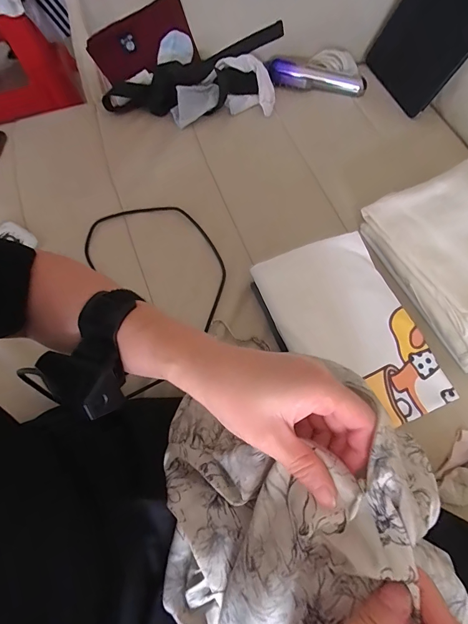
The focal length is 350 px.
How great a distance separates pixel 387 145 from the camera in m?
0.656

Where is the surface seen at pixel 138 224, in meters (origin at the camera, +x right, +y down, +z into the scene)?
(-0.159, -0.145, 0.583)

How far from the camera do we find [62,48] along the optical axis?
3.659 feet

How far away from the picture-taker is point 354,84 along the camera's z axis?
67.6cm

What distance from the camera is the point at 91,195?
641 mm

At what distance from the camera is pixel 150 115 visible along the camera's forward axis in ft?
2.198

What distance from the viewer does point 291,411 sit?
20.7 cm

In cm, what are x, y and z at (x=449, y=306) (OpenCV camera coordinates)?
(27.9, -0.7, 45.6)

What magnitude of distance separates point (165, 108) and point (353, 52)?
1.362 ft

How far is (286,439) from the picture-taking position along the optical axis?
0.206 m

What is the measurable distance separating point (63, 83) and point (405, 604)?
143.1cm

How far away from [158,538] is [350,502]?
23.6cm

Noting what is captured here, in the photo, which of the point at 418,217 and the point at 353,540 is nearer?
the point at 353,540

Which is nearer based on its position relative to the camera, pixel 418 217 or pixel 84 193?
pixel 418 217

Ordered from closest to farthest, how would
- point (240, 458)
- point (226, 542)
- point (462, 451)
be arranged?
point (240, 458)
point (226, 542)
point (462, 451)

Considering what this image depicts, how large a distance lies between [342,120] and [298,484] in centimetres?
66.7

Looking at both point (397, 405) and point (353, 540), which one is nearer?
point (353, 540)

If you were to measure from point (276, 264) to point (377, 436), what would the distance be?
301mm

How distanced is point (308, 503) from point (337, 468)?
29mm

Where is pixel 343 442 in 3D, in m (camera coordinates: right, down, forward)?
(0.069, 0.083, 0.222)

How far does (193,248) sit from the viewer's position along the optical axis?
24.09 inches

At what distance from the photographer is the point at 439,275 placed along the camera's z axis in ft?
1.563

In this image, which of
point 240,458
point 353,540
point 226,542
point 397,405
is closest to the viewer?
point 353,540
